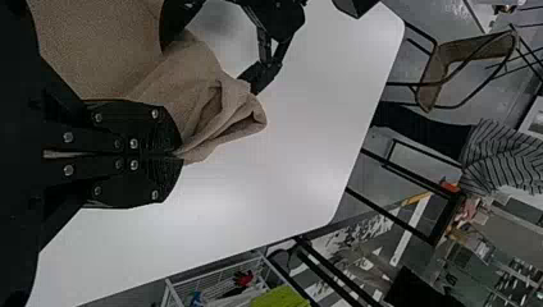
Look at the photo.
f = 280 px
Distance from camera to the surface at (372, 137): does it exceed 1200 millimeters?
Yes
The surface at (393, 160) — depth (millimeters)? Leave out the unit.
3103
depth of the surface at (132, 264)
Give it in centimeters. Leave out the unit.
44.7
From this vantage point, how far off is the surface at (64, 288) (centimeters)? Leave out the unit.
39.0
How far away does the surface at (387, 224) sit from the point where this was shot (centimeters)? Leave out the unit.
404.9
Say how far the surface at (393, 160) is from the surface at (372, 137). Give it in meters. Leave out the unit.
0.625
